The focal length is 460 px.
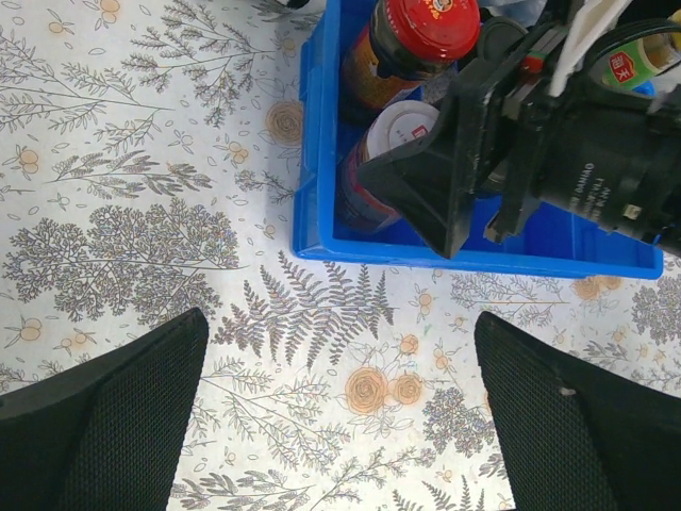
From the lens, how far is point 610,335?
1.670 ft

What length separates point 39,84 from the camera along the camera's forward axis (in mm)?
325

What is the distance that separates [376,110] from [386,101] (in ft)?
0.06

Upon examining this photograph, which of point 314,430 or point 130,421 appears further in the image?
point 314,430

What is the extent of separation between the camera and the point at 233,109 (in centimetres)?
37.4

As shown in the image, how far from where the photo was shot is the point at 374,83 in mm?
332

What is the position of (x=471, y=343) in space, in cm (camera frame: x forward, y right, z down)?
(43.9, 12.7, 8.5)

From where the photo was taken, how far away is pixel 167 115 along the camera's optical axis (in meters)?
0.35

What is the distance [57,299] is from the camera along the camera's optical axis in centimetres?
31.6

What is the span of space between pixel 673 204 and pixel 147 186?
0.32 metres

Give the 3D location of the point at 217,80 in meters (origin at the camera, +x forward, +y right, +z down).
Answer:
(0.372, -0.099, -0.142)

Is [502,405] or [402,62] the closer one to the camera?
[502,405]

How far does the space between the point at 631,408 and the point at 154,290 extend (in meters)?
0.33

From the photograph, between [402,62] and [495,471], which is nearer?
[402,62]

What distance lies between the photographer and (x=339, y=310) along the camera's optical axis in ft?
1.29

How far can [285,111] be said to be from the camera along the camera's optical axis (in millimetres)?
391

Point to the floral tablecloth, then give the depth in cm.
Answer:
(87,213), 32.8 cm

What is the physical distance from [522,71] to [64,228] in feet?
1.00
